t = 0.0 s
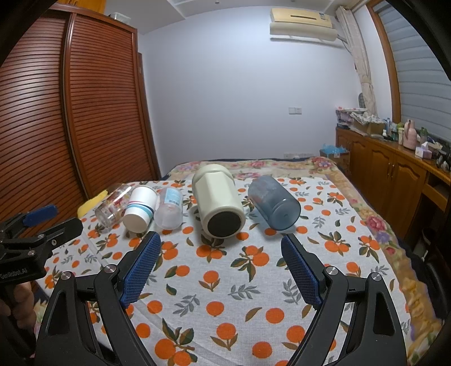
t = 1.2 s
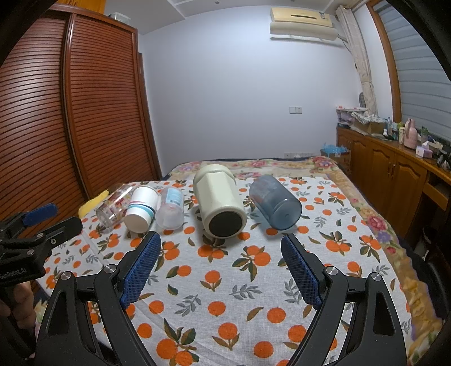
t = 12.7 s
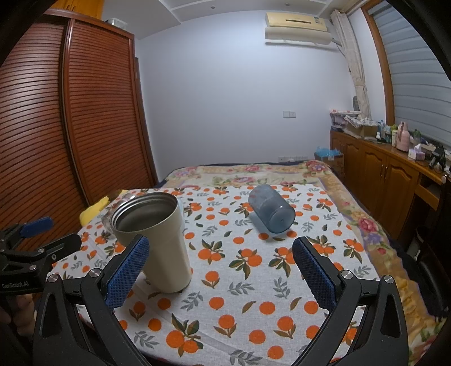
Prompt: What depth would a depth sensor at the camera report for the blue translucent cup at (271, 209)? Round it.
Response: 12 inches.

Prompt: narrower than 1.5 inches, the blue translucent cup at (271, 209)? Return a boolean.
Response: False

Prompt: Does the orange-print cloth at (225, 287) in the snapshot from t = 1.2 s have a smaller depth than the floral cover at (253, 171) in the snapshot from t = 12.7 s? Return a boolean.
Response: True

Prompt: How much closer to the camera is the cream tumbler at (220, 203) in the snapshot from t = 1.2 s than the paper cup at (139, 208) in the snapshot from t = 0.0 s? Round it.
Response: 2 inches.

